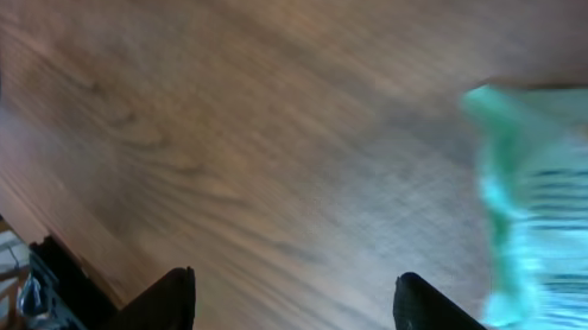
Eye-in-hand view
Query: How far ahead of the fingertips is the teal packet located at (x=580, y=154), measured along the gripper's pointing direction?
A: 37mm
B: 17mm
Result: A
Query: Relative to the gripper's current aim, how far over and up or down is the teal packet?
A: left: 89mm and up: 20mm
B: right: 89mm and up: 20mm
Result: B
